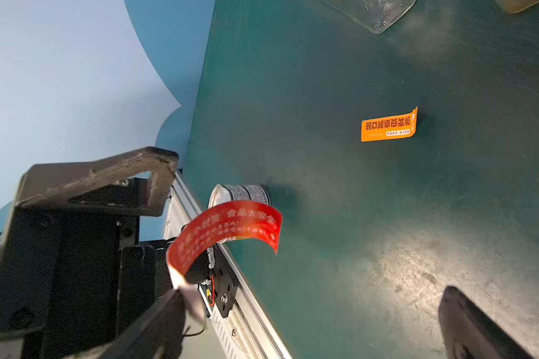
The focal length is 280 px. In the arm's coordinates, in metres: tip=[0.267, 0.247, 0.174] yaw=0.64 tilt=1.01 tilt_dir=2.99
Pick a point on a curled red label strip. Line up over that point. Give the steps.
Curled red label strip: pixel (225, 235)
Going straight down, the gripper lands at: (477, 255)
Offset right in the picture ≈ -0.042 m
Offset up in the picture ≈ 0.022 m
Picture right, in the arm's axes = (cos(yaw), sin(yaw)) = (cos(0.64), sin(0.64)) = (0.802, 0.597)
Picture up, in the arm's axes = (-sin(yaw), cos(yaw)) = (-0.597, 0.802)
Move = offset right * picture right + offset up * picture up = -0.042 * (0.802, 0.597) + 0.022 * (-0.597, 0.802) = (-0.047, -0.007) m
New position = tip + move = (0.267, 0.247) + (-0.047, -0.007) = (0.220, 0.240) m
Distance to move = sqrt((-0.047)^2 + (-0.007)^2) = 0.048 m
Lined up already (within 0.02 m)? 0.048 >= 0.02, so no
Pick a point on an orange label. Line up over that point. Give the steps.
Orange label: pixel (390, 125)
Going straight down, the gripper lands at: (477, 255)
Offset right in the picture ≈ -0.063 m
Offset up in the picture ≈ 0.107 m
Picture right, in the arm's axes = (cos(yaw), sin(yaw)) = (cos(0.64), sin(0.64)) = (0.802, 0.597)
Picture up, in the arm's axes = (-sin(yaw), cos(yaw)) = (-0.597, 0.802)
Move = offset right * picture right + offset up * picture up = -0.063 * (0.802, 0.597) + 0.107 * (-0.597, 0.802) = (-0.114, 0.048) m
New position = tip + move = (0.267, 0.247) + (-0.114, 0.048) = (0.153, 0.295) m
Distance to move = sqrt((-0.114)^2 + 0.048^2) = 0.124 m
Lined up already (within 0.02 m)? 0.124 >= 0.02, so no
